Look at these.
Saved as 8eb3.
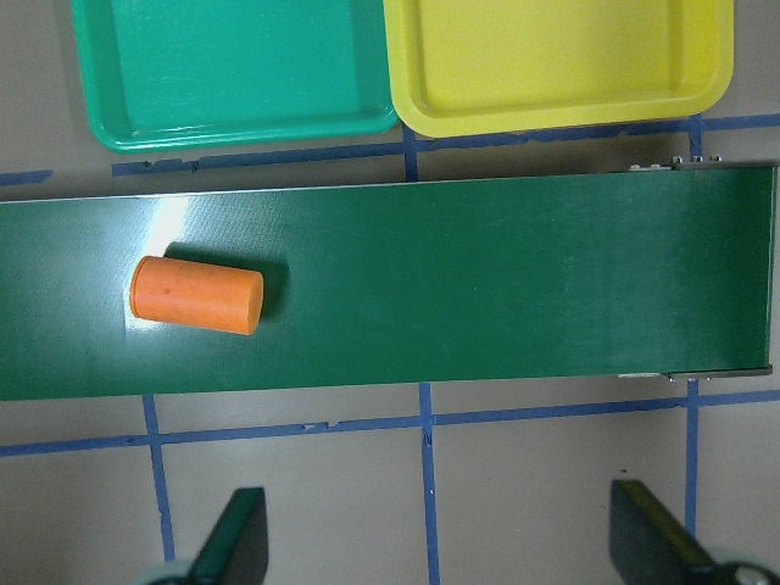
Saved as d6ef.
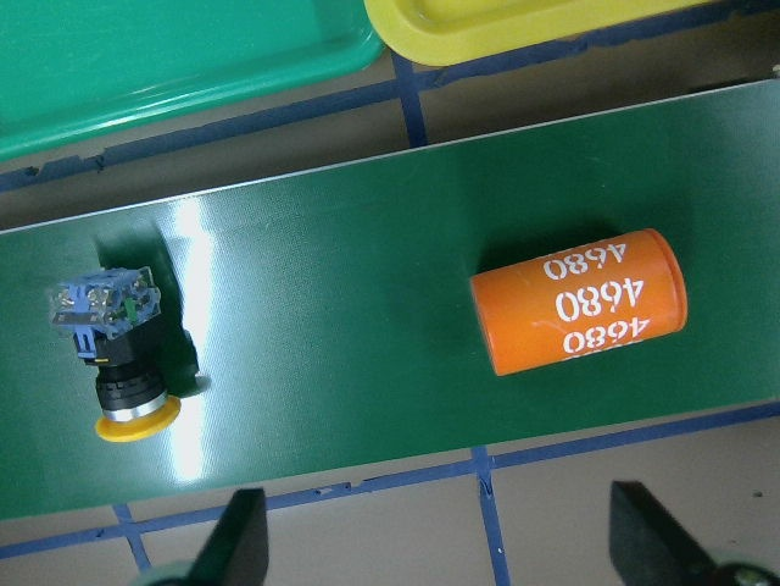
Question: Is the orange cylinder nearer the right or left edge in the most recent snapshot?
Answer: right

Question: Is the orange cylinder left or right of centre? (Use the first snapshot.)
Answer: left

